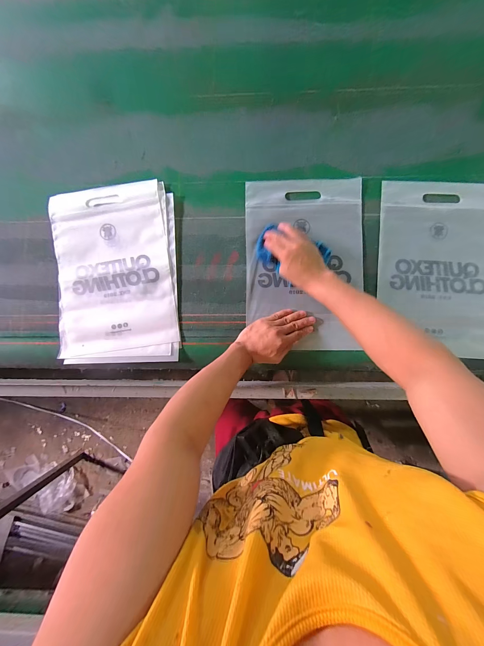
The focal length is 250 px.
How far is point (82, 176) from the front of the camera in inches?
22.80

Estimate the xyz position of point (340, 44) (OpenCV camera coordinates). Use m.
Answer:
(0.223, -0.633, 0.573)

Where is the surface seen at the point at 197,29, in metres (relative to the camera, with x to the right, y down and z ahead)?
(-0.100, -0.664, 0.571)

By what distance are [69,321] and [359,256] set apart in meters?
0.650

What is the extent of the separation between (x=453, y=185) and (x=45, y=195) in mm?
892

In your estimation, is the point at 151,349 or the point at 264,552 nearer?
the point at 264,552

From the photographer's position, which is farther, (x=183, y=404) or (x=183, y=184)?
(x=183, y=184)

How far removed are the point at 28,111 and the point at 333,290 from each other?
2.645 feet

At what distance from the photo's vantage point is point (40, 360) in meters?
0.558

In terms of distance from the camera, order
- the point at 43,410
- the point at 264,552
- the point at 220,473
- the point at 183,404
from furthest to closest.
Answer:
the point at 43,410 > the point at 220,473 > the point at 183,404 > the point at 264,552

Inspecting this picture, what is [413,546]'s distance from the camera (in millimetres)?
187

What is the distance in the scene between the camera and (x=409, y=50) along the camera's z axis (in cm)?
54.5

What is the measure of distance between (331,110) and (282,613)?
2.564 ft

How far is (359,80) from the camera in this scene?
56.7 centimetres

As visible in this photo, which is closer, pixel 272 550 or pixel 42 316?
pixel 272 550

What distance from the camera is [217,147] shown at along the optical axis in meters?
0.573

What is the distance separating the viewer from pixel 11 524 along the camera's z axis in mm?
1339

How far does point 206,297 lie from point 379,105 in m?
0.559

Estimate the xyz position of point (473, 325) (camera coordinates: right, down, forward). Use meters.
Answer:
(0.485, 0.005, 0.529)

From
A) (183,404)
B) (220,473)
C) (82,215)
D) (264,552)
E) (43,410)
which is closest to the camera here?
(264,552)

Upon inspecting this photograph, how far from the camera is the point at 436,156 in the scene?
1.782ft

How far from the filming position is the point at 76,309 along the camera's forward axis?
567 millimetres

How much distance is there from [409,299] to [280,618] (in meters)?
0.554
